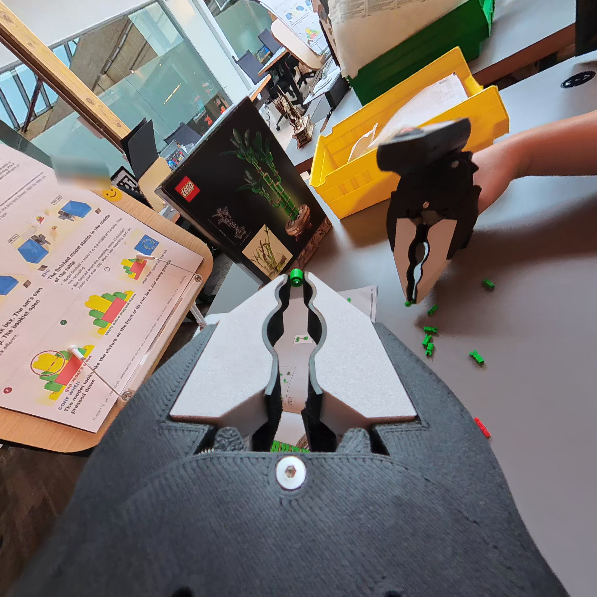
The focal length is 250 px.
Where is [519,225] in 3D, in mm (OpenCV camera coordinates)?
(271, -89, 307)

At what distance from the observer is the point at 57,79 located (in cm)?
211.5

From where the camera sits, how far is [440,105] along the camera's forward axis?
407 mm

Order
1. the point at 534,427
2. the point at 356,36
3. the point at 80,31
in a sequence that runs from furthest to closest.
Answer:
the point at 80,31, the point at 356,36, the point at 534,427

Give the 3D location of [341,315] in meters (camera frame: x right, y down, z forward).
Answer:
(0.017, 0.007, 0.099)

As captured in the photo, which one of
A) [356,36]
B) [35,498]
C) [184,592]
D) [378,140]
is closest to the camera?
[184,592]

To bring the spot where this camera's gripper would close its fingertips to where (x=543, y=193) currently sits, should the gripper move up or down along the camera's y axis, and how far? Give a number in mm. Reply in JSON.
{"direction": "up", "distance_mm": 117}

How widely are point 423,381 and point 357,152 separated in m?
0.543

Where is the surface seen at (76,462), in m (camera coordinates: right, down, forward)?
(-1.735, 1.282, 1.962)

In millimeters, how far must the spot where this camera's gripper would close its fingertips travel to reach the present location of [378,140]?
451

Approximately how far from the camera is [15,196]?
32.3 centimetres

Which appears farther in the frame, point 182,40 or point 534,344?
point 182,40

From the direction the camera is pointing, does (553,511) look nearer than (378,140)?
Yes

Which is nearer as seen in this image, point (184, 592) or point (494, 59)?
point (184, 592)

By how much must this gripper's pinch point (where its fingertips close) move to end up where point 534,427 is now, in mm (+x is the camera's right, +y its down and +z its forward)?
(194, 120, 53)

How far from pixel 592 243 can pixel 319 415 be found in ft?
1.162

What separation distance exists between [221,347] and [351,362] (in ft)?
0.143

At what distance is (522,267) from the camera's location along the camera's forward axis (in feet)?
0.911

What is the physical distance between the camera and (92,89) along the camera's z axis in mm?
3484

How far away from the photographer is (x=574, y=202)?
0.940 ft

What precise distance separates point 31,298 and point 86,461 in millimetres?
2388

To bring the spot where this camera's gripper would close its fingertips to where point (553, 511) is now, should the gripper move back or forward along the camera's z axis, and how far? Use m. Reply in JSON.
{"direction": "forward", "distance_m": 0.024}

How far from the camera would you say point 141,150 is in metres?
1.495

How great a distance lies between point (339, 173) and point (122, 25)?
5923 mm

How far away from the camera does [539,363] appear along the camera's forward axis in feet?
0.740

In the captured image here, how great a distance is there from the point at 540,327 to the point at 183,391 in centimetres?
31.3

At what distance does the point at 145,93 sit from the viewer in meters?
4.049
